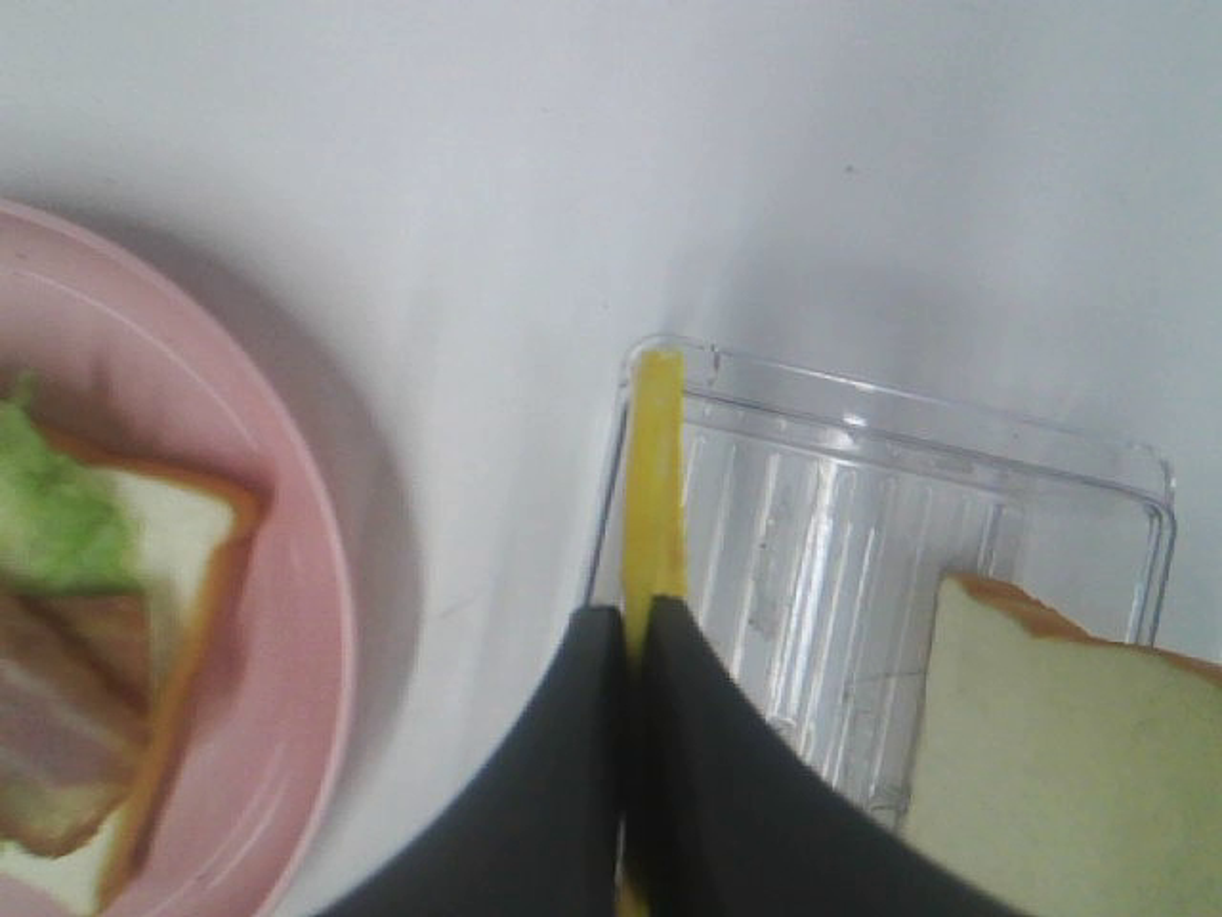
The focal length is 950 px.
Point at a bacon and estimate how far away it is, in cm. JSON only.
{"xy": [73, 740], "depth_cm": 21.5}
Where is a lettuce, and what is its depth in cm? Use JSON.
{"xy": [65, 539], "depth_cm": 22.5}
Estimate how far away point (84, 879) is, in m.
0.23
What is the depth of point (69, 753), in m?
0.21
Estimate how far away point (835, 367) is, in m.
0.27
